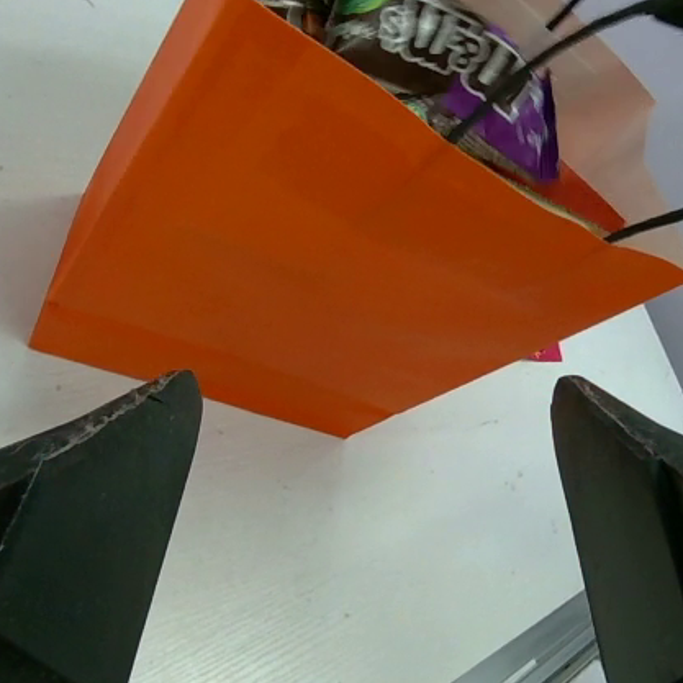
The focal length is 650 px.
the bag @ (282,239) along-axis offset from fingertips (mm):
93
sideways alignment to the bag @ (282,239) (mm; count right as positive):
-38
